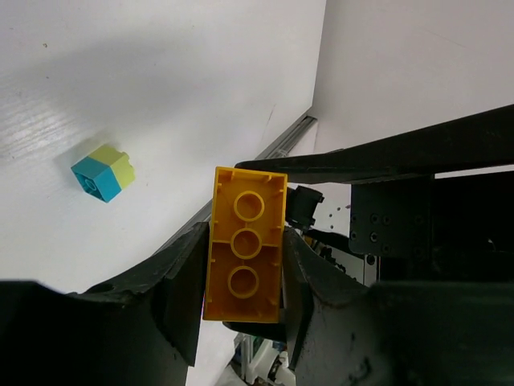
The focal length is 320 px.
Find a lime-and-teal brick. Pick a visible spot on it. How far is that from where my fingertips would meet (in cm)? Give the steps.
Where the fingertips would meet: pixel (244, 231), depth ≈ 14.9 cm
Lime-and-teal brick: pixel (104, 173), depth ≈ 28.0 cm
Forward = object depth - fingertip depth = 28.0 - 14.9 = 13.1 cm
Right of the fingertips ≈ -13.0 cm
Down from the fingertips ≈ -3.7 cm
Straight-line distance = sqrt(forward^2 + right^2 + down^2) = sqrt(13.1^2 + (-13.0)^2 + (-3.7)^2) = 18.8 cm
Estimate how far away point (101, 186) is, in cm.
28.2
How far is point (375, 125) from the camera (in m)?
0.80
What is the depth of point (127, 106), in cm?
31.4
